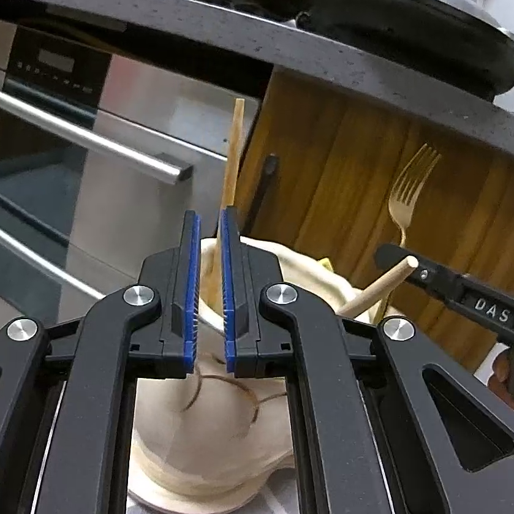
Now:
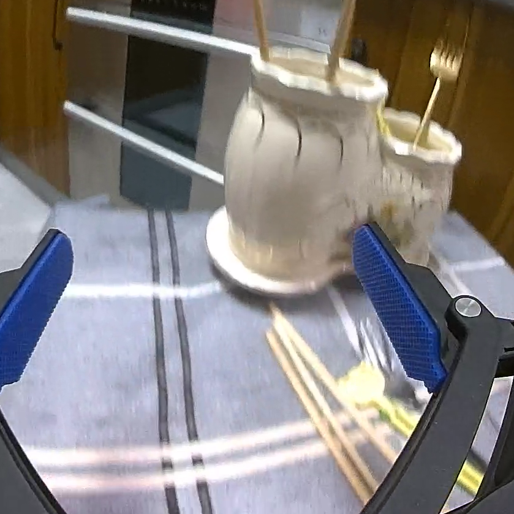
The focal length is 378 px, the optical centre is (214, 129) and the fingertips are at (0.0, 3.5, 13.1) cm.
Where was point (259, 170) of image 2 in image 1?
[184, 427]
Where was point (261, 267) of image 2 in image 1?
[177, 488]
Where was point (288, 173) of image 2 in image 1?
[209, 437]
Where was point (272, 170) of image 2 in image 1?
[199, 432]
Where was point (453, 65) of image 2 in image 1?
[409, 208]
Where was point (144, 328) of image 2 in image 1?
out of view
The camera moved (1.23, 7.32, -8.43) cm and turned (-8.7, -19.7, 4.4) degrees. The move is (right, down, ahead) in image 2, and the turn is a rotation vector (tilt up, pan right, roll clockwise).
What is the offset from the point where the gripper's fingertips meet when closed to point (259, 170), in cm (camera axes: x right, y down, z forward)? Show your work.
In image 1: (184, 427)
Lens distortion: too large to triangulate
Depth ~ 20.4 cm
Right of the camera = (x - centre x) * depth / focal length = (259 - 214) * 20.4 / 378 = 2.4 cm
Down from the camera = (y - centre y) * depth / focal length = (170 - 129) * 20.4 / 378 = 2.2 cm
From the fingertips = (right, down, depth) - fingertips = (2.4, 2.2, 20.4) - (0.0, 3.5, 13.1) = (2.4, -1.3, 7.3) cm
Between the fingers? no
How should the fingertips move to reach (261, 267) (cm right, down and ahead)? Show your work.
In image 1: (177, 488)
Lens distortion: too large to triangulate
Depth ~ 23.2 cm
Right of the camera ~ 3.1 cm
Down from the camera ~ 8.9 cm
From the fingertips = (right, down, depth) - fingertips = (3.1, 8.9, 23.2) - (0.0, 3.5, 13.1) = (3.1, 5.4, 10.1) cm
Between the fingers? no
